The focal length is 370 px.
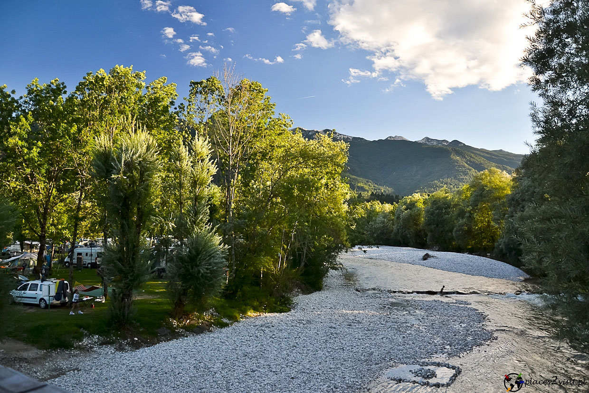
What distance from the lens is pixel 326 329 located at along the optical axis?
65.3 feet

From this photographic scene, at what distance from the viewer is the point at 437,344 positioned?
17.3 meters

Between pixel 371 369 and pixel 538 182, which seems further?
pixel 371 369

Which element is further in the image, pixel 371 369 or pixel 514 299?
pixel 514 299

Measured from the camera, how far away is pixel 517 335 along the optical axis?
1900 centimetres

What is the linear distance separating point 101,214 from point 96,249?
2176cm

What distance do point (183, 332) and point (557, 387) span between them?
15.8 m

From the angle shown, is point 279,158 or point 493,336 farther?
point 279,158

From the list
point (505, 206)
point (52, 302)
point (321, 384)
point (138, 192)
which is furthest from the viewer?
point (505, 206)

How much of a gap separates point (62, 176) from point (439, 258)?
5387 cm

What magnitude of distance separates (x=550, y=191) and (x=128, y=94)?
2424 cm

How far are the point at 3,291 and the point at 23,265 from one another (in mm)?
29016

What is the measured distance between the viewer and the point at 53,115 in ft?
82.7

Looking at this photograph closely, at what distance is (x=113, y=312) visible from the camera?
17.0m

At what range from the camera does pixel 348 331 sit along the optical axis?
64.3 ft

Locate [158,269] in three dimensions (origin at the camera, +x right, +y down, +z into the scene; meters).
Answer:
(-12.79, 6.83, 34.59)

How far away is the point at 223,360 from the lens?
14.7 meters

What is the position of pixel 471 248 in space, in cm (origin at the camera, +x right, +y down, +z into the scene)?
(3493, 1032, 7269)

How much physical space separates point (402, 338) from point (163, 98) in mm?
22898

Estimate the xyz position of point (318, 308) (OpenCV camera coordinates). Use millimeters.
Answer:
(1676, 7993, 26250)

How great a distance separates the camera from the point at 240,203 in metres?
28.5

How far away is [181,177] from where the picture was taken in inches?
859

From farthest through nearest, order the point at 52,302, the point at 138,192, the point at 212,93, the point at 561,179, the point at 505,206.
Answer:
the point at 505,206
the point at 212,93
the point at 52,302
the point at 138,192
the point at 561,179
